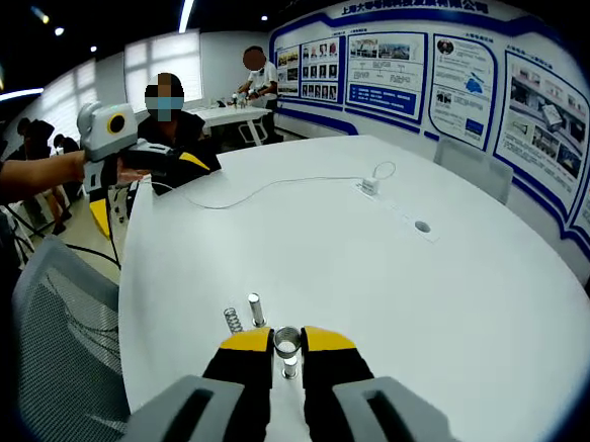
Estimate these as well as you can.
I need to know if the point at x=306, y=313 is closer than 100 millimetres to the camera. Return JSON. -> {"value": false}
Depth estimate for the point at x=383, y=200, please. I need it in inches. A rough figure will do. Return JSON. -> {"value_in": 20}
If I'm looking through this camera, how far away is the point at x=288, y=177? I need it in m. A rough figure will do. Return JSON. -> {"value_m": 0.59}
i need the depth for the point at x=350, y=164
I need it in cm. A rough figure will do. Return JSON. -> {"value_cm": 69}
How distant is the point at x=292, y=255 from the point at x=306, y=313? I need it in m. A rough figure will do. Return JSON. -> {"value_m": 0.11}
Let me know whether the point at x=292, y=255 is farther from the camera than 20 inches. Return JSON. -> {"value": false}
